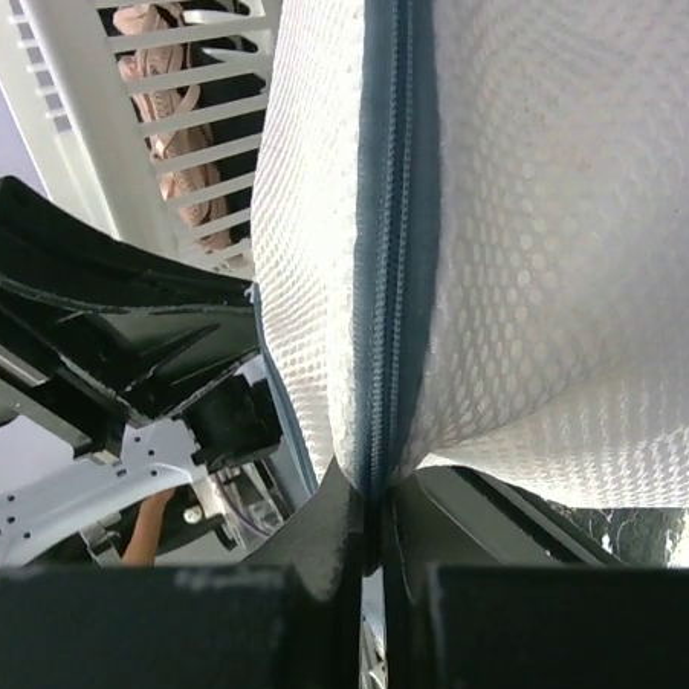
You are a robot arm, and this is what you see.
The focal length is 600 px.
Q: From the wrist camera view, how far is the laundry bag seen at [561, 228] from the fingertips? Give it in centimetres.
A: The gap from the gripper tips to the laundry bag seen at [561, 228] is around 7.2 centimetres.
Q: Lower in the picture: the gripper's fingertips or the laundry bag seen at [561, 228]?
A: The gripper's fingertips are lower in the picture.
